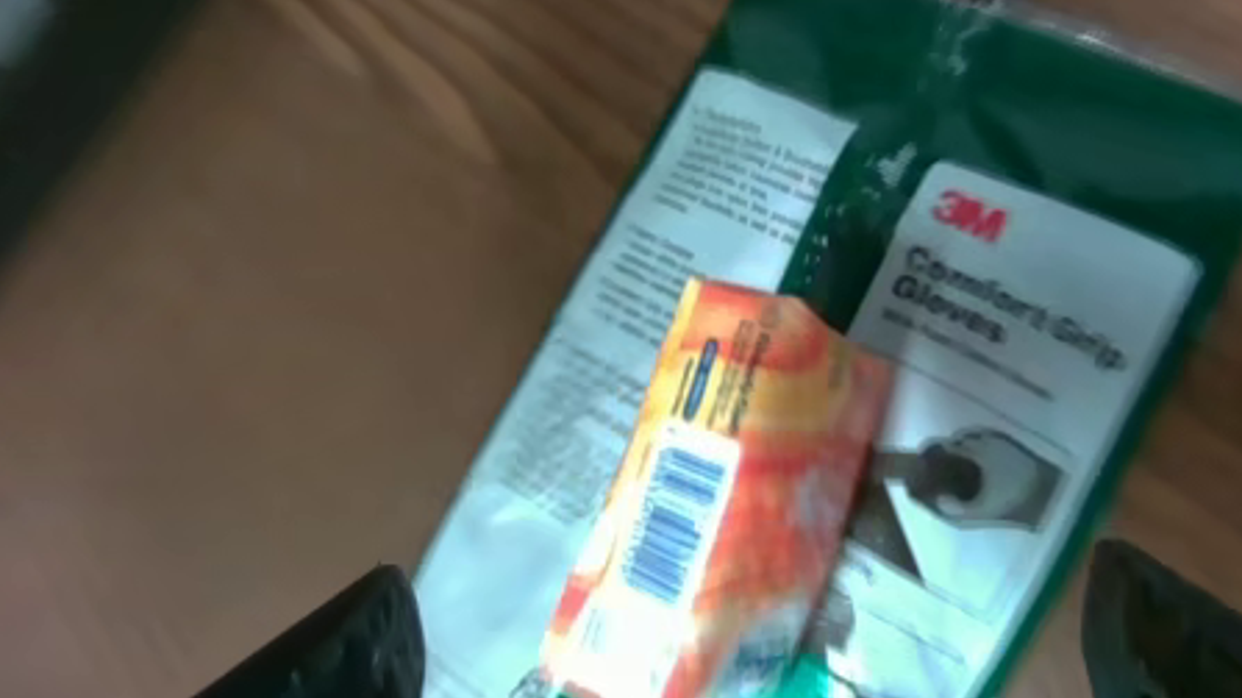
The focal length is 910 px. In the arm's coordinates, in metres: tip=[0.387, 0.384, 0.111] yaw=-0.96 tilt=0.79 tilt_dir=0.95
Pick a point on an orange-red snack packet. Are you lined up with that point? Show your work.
Orange-red snack packet: pixel (698, 577)
Going straight down, the gripper lands at: (885, 614)
Offset right in the image ≈ -0.023 m
Offset up in the image ≈ 0.007 m
Image right, in the arm's axes = (cos(yaw), sin(yaw)) = (cos(-0.96), sin(-0.96)) = (0.574, -0.819)
Image up, in the arm's axes = (-sin(yaw), cos(yaw)) = (0.819, 0.574)
Move = offset right * image right + offset up * image up = -0.023 * (0.574, -0.819) + 0.007 * (0.819, 0.574) = (-0.007, 0.023) m
New position = tip + move = (0.387, 0.384) + (-0.007, 0.023) = (0.380, 0.407) m
Length of the move = sqrt((-0.007)^2 + 0.023^2) = 0.024 m
Lined up (within 0.02 m)? 0.024 >= 0.02, so no
